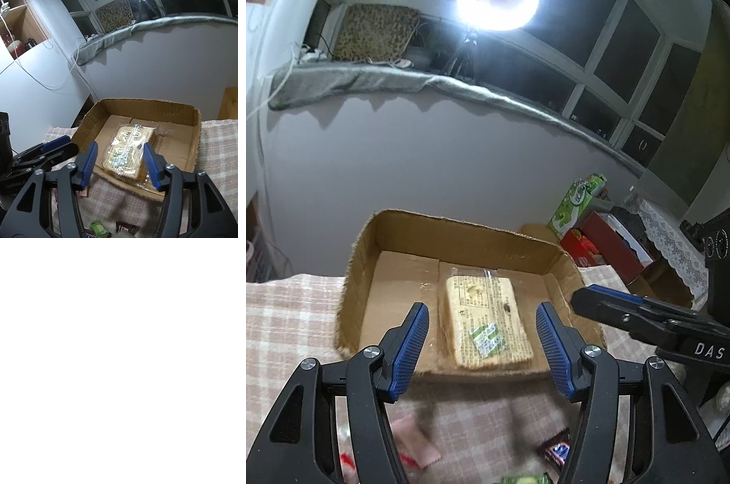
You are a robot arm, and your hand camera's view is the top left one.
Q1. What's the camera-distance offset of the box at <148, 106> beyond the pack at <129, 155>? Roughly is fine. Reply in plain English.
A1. 43 millimeters farther.

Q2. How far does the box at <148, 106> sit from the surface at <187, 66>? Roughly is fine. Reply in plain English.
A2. That's roughly 446 millimeters.

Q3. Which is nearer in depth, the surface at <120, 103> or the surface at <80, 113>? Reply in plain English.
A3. The surface at <120, 103> is closer.

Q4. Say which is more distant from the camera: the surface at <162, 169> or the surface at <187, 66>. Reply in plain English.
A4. The surface at <187, 66>, it's more distant.

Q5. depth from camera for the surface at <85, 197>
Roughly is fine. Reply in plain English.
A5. Maybe 208 millimeters.

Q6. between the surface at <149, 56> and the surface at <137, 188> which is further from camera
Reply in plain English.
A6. It would be the surface at <149, 56>.

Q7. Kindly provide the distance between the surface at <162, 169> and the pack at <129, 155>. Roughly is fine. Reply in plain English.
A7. About 130 millimeters.

